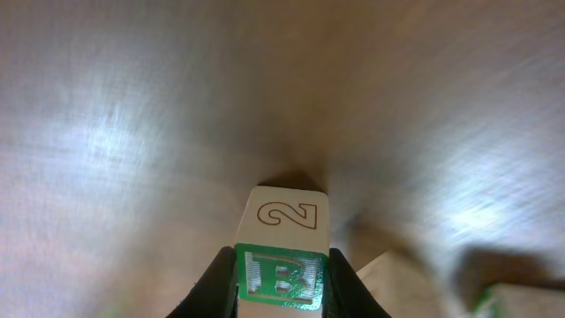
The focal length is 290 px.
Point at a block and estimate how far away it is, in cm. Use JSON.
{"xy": [283, 232], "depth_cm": 9.3}
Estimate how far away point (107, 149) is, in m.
0.120
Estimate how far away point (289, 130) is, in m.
0.100
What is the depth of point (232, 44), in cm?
8.8
